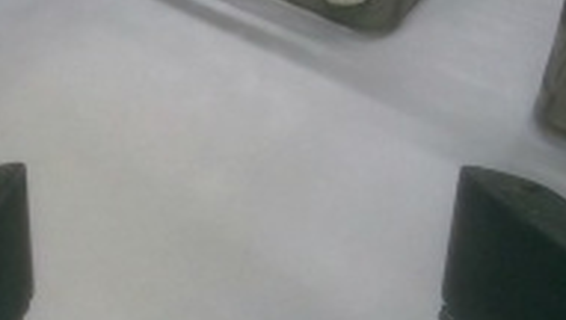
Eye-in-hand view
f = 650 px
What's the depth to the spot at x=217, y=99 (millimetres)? Around 231 mm.
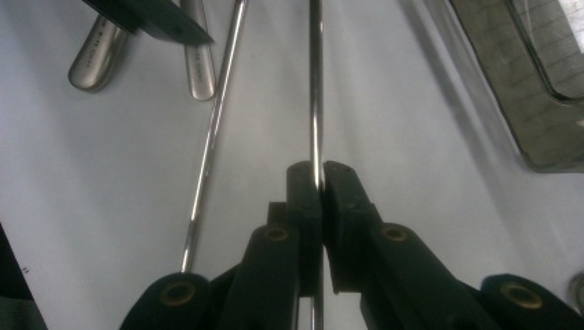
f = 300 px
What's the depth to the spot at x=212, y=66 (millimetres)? Around 150 mm.
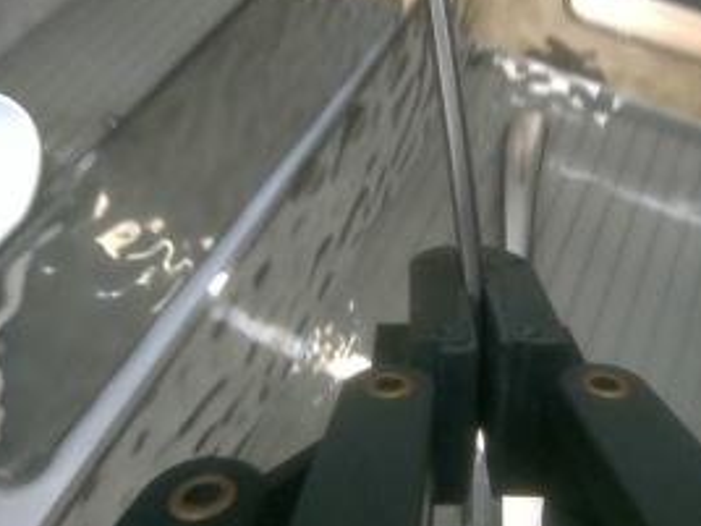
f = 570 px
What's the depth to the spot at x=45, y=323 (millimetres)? Around 164 mm.
